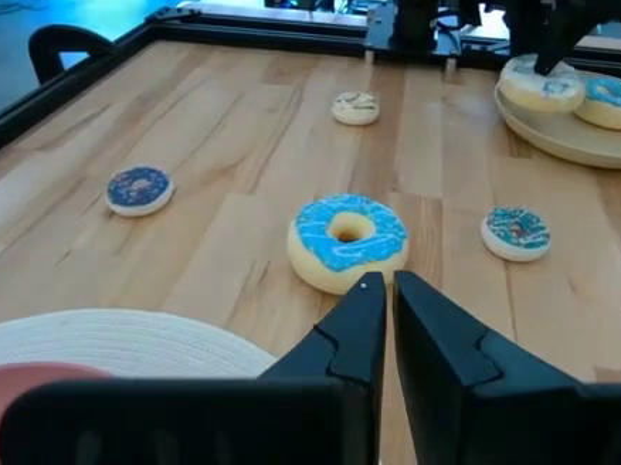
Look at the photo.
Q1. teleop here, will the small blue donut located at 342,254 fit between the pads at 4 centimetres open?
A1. no

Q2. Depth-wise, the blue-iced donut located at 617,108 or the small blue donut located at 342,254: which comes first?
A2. the small blue donut

